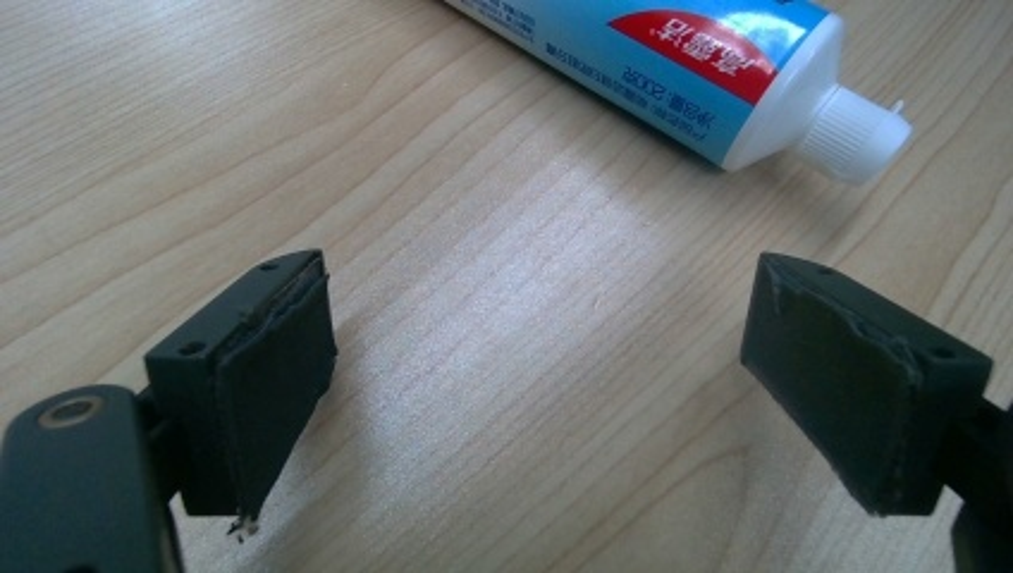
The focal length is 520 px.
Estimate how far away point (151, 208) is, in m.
0.119
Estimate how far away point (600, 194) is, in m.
0.128
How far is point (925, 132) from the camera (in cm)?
14.4
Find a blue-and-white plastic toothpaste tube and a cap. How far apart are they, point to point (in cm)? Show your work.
Blue-and-white plastic toothpaste tube: at (715, 65), depth ≈ 10.9 cm
Cap: at (854, 142), depth ≈ 10.9 cm
Gap across the image ≈ 3.4 cm
Depth gap = 10.9 − 10.9 = 0.0 cm
Straight-line distance = √(gap across the image² + depth gap²) = √(3.4² + 0.0²) = 3.4 cm
